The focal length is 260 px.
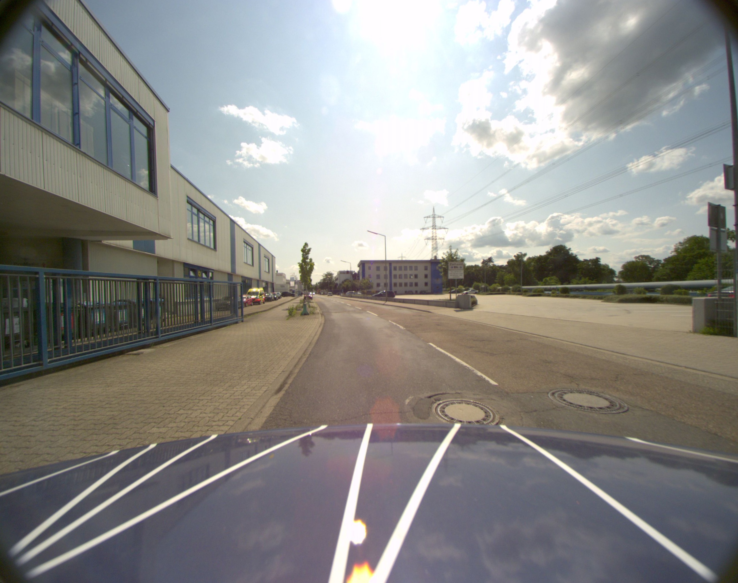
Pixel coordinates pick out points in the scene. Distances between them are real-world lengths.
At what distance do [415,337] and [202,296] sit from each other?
818 cm

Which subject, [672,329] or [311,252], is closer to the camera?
[672,329]

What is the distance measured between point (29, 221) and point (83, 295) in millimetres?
6574

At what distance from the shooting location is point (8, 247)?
11.1 meters

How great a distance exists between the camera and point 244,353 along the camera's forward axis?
23.7ft

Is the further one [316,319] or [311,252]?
[311,252]

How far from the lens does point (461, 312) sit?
15.4 metres

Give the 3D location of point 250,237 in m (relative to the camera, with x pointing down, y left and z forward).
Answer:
(-8.70, 18.45, 39.79)

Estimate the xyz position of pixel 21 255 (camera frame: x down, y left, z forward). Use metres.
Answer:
(-1.69, 15.03, 11.15)

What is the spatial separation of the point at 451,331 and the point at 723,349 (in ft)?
19.8

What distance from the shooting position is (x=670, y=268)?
66.4m

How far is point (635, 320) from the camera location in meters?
10.0

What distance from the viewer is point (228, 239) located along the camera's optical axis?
29704mm

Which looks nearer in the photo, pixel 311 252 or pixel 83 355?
pixel 83 355

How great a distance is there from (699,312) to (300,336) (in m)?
11.9

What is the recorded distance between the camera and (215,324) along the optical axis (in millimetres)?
10952

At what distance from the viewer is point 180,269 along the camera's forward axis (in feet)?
64.7

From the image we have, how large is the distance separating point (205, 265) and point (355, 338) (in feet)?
67.4

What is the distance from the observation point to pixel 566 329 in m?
8.83

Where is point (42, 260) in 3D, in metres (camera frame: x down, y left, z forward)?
(-1.49, 14.31, 11.31)

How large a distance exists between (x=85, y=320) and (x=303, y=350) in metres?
4.87

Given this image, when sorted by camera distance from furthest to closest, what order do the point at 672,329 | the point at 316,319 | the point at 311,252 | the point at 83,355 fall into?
1. the point at 311,252
2. the point at 316,319
3. the point at 672,329
4. the point at 83,355

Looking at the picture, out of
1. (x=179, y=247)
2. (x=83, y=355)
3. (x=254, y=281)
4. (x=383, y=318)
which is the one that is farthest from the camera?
(x=254, y=281)
